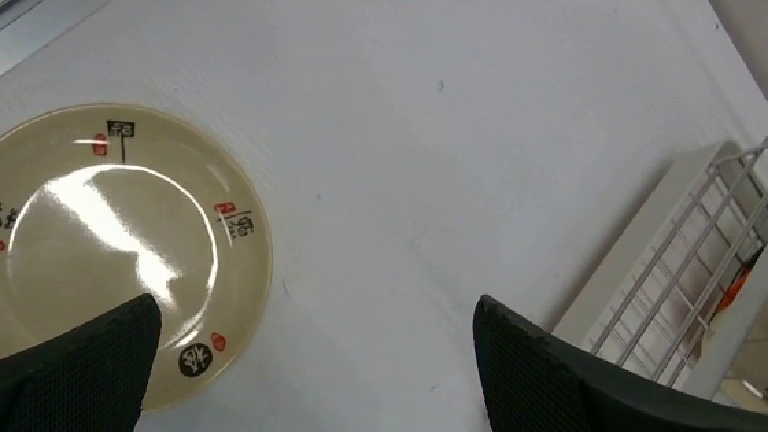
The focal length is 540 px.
1. What is the lateral distance, with direction, from the gripper tips to the dish rack at (705, 207)? A rough figure will do. Reply in plain English.
The horizontal offset in the image from the tool tip to the dish rack at (705, 207) is 272 mm to the right.
2. How far sideways must you move the gripper to be aligned with the cream plate at (95, 207)? A rough figure will do. Reply in plain English.
The left-right offset of the cream plate at (95, 207) with respect to the end effector is 112 mm to the left.
3. What advance is still needed to bring the fingertips level with the dish rack at (705, 207)? A rough figure will do. Reply in plain English.
Only counting the approach direction, the dish rack at (705, 207) is forward of the fingertip plane by 184 mm.
